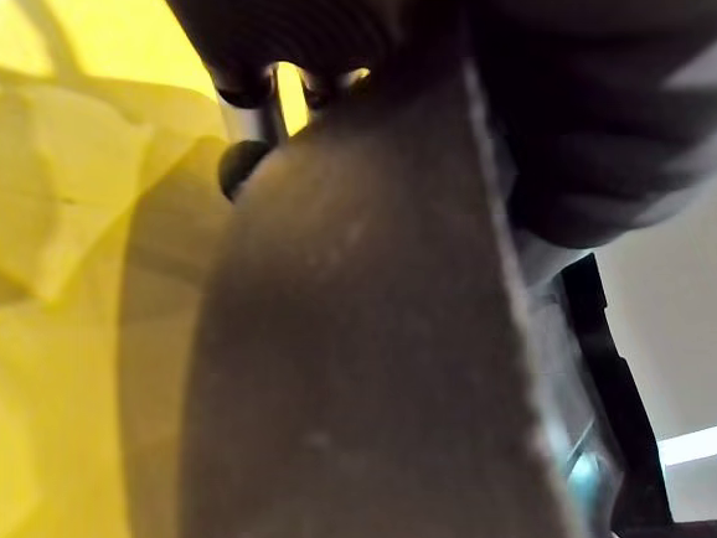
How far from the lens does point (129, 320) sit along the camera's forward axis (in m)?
0.110

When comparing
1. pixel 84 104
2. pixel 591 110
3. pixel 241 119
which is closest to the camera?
pixel 591 110

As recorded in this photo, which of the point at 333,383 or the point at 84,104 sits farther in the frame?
the point at 84,104

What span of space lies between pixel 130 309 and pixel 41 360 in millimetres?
23

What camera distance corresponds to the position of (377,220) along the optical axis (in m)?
0.049

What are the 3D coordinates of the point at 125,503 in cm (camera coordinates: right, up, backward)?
(-5.9, -6.0, -9.8)

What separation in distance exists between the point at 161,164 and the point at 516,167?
4.41 inches

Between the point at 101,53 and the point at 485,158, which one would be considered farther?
the point at 101,53

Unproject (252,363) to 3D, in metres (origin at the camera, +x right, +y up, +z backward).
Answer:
(-0.014, -0.012, -0.050)

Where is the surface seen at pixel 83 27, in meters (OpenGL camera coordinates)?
(-0.078, 0.068, -0.119)

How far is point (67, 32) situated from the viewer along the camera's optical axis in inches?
4.53

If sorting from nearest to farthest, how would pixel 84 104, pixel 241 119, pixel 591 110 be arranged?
pixel 591 110 → pixel 241 119 → pixel 84 104

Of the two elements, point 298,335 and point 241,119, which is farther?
point 241,119

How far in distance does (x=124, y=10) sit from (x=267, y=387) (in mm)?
140

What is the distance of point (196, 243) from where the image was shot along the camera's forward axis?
5.14 inches

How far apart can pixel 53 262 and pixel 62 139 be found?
0.109ft

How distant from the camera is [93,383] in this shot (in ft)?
0.325

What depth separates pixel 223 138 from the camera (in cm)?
14.9

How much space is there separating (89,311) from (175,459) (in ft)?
0.151

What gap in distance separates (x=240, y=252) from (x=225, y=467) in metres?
0.029

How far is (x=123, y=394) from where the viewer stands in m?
0.104

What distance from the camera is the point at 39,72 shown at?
0.351 ft

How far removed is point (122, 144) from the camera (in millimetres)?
120
